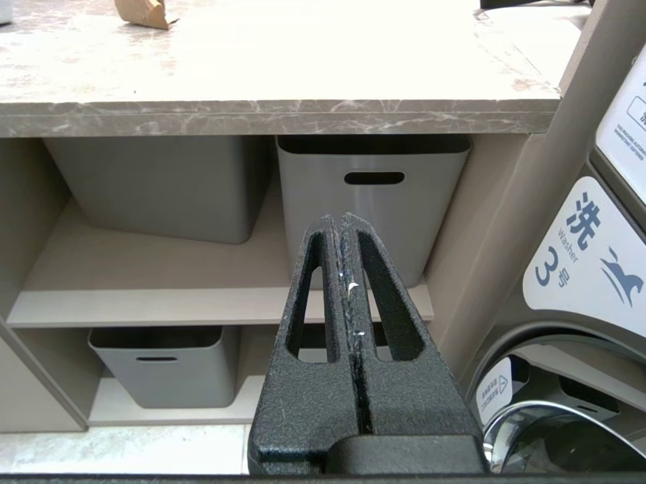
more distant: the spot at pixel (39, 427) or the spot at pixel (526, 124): the spot at pixel (39, 427)
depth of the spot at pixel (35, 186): 787 mm
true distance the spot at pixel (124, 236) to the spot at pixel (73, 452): 548 mm
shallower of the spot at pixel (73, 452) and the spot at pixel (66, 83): the spot at pixel (66, 83)
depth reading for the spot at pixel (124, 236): 850 mm
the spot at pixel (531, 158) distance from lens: 459 mm
